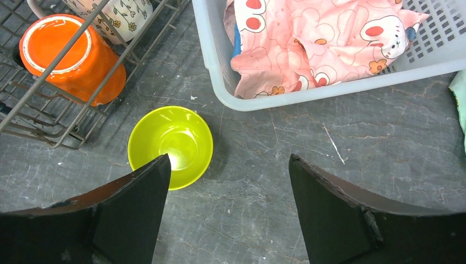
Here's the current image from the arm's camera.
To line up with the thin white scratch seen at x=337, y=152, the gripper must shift right.
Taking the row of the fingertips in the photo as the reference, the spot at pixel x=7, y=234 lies below it.
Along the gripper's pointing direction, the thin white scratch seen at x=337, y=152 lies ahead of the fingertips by 12.4 centimeters.
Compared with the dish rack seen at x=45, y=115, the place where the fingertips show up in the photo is lower.
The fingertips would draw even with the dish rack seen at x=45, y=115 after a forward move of 15.0 centimeters.
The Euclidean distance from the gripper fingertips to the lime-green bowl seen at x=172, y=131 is 22.7 centimeters.
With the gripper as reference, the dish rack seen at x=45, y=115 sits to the left.
